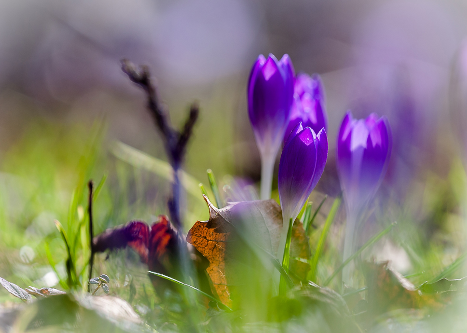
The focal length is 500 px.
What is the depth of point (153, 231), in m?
0.26
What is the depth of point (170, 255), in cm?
26.4
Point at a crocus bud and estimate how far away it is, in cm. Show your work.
Position in the image: (270, 109)
Edges: (265, 198), (273, 55)
Size in pixels = √((273 − 265)² + (198 − 55)²) = 143 px
Real size ≈ 7.8 cm
Distance from the camera = focal length × real size ÷ size in pixels = 500 × 7.8 ÷ 143 = 27.3 cm
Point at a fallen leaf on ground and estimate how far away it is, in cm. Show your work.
Position in the image: (241, 235)
Edges: (189, 242), (305, 235)
Size in pixels = √((305 − 189)² + (242 − 235)²) = 116 px
Real size ≈ 5.8 cm
Distance from the camera = focal length × real size ÷ size in pixels = 500 × 5.8 ÷ 116 = 25.0 cm
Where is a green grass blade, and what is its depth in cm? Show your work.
Position in the image: (323, 237)
Edges: (310, 279), (338, 197)
Size in pixels = √((338 − 310)² + (279 − 197)²) = 87 px
Real size ≈ 4.9 cm
Distance from the camera = focal length × real size ÷ size in pixels = 500 × 4.9 ÷ 87 = 28.2 cm
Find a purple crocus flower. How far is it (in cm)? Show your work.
Position in the image: (361, 168)
Edges: (344, 281), (372, 113)
Size in pixels = √((372 − 344)² + (281 − 113)²) = 170 px
Real size ≈ 9.2 cm
Distance from the camera = focal length × real size ÷ size in pixels = 500 × 9.2 ÷ 170 = 27.1 cm
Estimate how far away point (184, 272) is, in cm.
25.9
